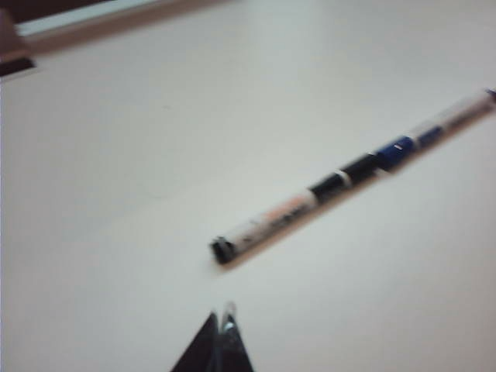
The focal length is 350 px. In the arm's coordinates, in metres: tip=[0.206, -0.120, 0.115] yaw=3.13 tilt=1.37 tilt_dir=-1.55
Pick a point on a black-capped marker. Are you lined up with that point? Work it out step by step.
Black-capped marker: at (298, 208)
Spot straight below the gripper: below the picture
Offset right in the picture ~ 0.027 m
Offset up in the picture ~ 0.124 m
Picture right, in the arm's axes = (cos(yaw), sin(yaw)) = (cos(3.13), sin(3.13)) = (-1.000, 0.012)
Picture up, in the arm's axes = (-sin(yaw), cos(yaw)) = (-0.012, -1.000)
Move = offset right * picture right + offset up * picture up = 0.027 * (-1.000, 0.012) + 0.124 * (-0.012, -1.000) = (-0.028, -0.124) m
New position = tip + move = (0.206, -0.120) + (-0.028, -0.124) = (0.178, -0.244) m
Length of the move = sqrt((-0.028)**2 + (-0.124)**2) = 0.127 m
Lined up (within 0.02 m)? 0.127 >= 0.02, so no
